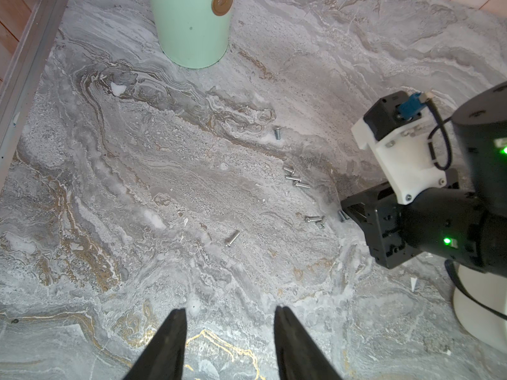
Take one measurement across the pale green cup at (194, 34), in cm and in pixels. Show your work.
True span ≈ 9.5 cm
Edges: (157, 34), (228, 34)
Span in pixels = 228 - 157 = 71 px
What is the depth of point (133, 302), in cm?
25.6
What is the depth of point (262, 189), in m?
0.295
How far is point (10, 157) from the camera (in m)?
0.271
